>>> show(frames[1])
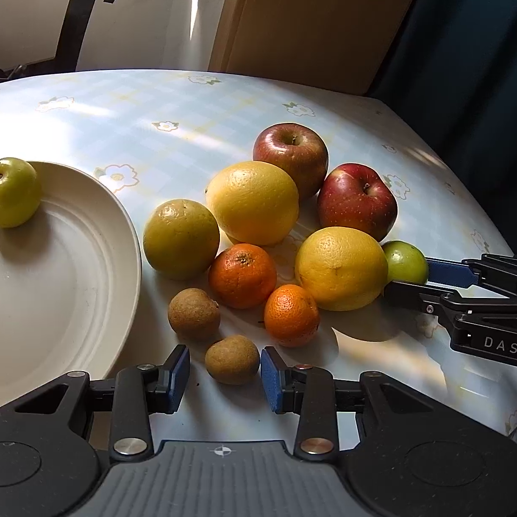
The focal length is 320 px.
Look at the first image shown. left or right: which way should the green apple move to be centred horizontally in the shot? Right.
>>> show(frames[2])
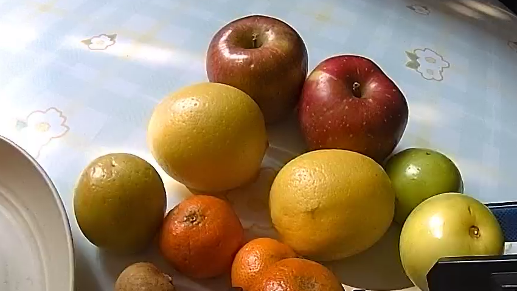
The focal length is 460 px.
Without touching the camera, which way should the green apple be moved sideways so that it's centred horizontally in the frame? Left.
